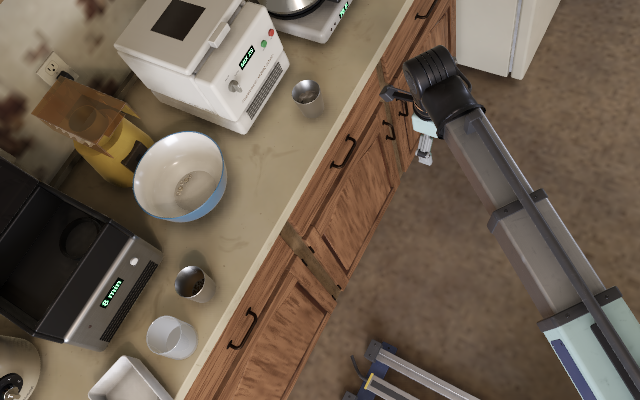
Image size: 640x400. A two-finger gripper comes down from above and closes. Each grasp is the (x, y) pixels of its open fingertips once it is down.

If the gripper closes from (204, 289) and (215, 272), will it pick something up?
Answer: No

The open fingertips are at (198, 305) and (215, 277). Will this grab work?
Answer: Yes

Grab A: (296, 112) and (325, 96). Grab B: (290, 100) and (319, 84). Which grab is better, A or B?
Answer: A

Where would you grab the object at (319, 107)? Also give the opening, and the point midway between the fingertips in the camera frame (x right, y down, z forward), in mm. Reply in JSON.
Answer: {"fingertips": [[298, 113], [325, 100]], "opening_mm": 73, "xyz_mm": [-19, -227, 1317]}

